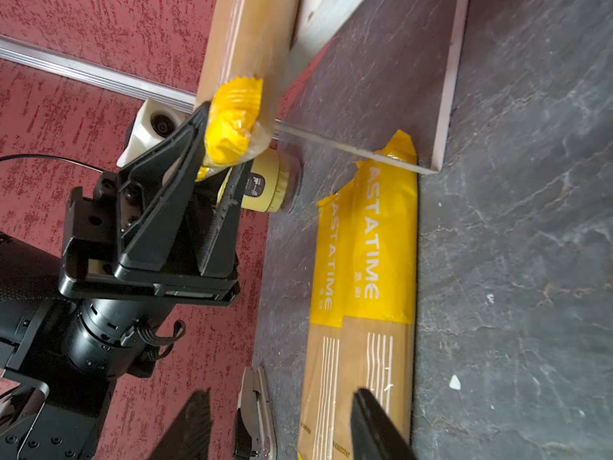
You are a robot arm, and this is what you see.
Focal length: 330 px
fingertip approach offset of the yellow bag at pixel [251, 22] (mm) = 83
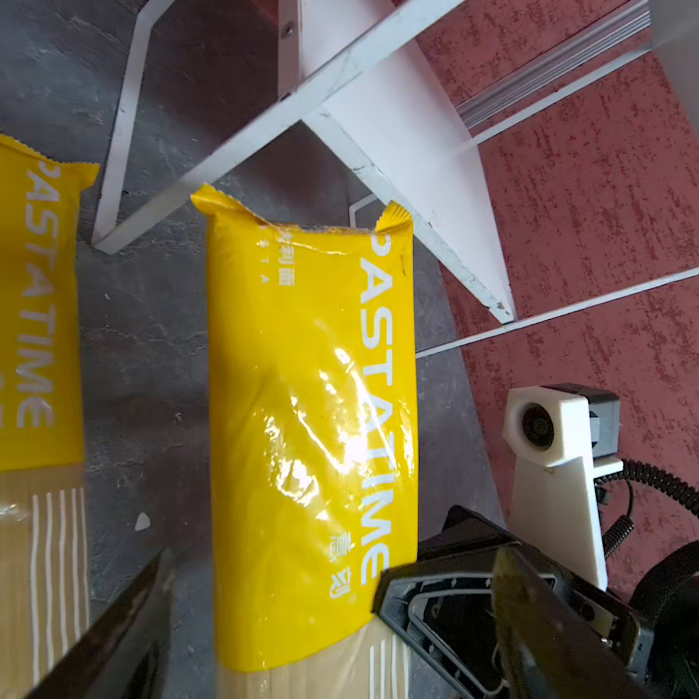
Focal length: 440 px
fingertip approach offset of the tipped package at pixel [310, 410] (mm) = 62
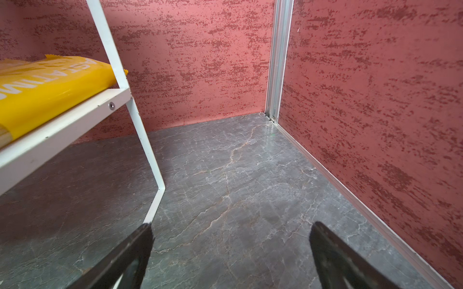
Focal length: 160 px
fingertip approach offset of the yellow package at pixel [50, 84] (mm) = 74
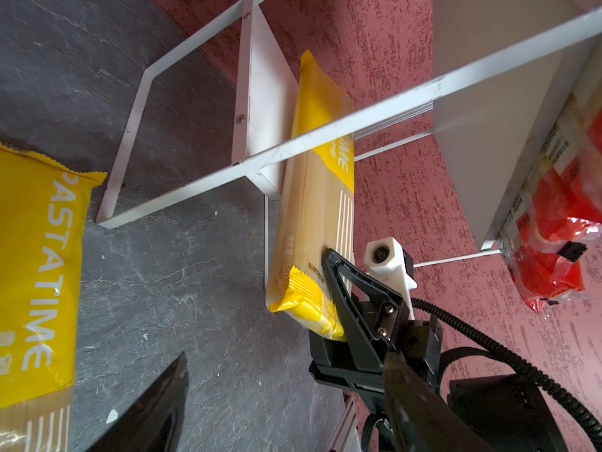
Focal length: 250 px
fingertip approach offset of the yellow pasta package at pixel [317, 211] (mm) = 115
